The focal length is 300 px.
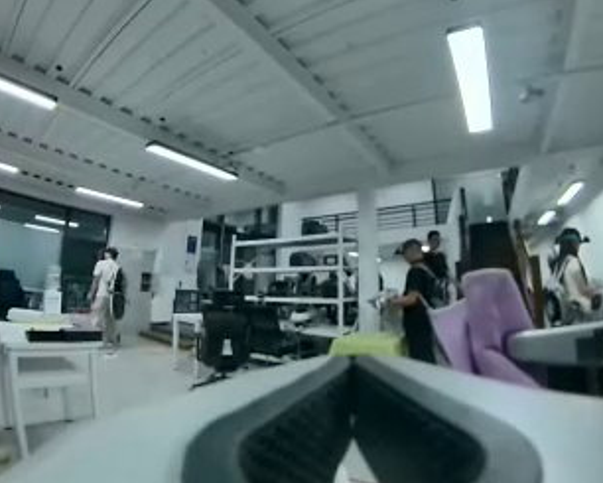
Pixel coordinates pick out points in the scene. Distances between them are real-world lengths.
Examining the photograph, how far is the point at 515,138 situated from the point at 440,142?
102.3 cm

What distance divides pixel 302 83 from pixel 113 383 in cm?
388.2

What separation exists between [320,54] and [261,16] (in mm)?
567

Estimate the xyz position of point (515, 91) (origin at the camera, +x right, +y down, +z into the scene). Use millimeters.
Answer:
(2044, -1433, 2199)

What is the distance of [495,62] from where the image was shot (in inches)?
74.25

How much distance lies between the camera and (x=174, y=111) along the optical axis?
2.98 m

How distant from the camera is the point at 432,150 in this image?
3.64 meters

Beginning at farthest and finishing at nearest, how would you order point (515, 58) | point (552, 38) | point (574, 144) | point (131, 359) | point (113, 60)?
point (131, 359)
point (574, 144)
point (113, 60)
point (515, 58)
point (552, 38)

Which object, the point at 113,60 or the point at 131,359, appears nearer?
the point at 113,60

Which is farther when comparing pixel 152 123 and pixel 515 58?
pixel 152 123

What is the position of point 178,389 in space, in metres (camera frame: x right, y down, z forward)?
(-1.453, 1.727, 3.277)

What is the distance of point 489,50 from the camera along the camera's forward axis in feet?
5.84

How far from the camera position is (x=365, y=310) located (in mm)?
4023

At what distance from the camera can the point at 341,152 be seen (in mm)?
3856

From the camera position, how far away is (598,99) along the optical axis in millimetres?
1957

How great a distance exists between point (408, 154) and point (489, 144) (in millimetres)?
1117

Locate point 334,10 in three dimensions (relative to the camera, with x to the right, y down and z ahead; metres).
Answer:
(0.178, -1.556, 1.656)

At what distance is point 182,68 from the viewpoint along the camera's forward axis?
7.558ft

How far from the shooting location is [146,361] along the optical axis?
4.31 metres

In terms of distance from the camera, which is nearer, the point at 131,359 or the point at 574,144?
the point at 574,144

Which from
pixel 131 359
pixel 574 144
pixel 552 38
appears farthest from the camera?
pixel 131 359

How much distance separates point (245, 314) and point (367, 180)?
2.58m

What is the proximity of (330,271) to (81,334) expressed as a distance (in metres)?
2.88
